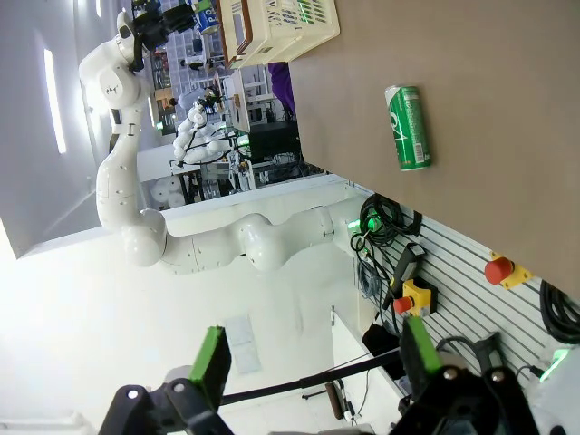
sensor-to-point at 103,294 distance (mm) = 1200
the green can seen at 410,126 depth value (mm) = 445
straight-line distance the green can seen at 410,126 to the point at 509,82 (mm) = 175
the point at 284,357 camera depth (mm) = 1367
